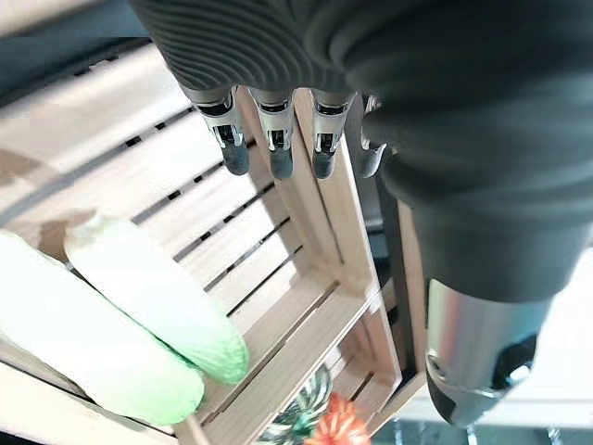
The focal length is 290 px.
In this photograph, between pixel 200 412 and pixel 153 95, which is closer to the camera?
pixel 153 95

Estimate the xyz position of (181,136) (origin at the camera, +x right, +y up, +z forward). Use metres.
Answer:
(-0.144, 0.123, 0.345)

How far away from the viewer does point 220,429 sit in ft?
1.299

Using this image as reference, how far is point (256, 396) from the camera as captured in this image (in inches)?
16.60

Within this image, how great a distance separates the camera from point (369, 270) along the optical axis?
46.5cm

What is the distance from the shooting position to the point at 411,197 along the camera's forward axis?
65 millimetres

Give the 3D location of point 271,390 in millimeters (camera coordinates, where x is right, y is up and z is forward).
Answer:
(-45, -216, 421)

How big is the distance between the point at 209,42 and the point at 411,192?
6.0 centimetres

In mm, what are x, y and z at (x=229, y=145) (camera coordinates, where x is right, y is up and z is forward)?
(-40, 51, 156)

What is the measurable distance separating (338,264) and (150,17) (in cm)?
46.1

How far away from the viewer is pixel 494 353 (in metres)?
0.076

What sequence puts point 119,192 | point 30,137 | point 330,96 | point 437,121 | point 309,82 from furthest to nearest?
point 119,192
point 30,137
point 330,96
point 309,82
point 437,121

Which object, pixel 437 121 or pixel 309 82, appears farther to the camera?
pixel 309 82

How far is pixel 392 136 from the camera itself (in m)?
0.061

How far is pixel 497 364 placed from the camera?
7.8cm

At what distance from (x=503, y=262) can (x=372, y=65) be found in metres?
0.049

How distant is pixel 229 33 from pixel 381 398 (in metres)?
0.794

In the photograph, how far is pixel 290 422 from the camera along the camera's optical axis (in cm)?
49.6

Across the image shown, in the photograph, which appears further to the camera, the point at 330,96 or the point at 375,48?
the point at 330,96

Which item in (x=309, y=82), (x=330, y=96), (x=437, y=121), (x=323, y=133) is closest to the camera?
(x=437, y=121)

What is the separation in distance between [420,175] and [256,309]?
0.469m

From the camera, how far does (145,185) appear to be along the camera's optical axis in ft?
1.107
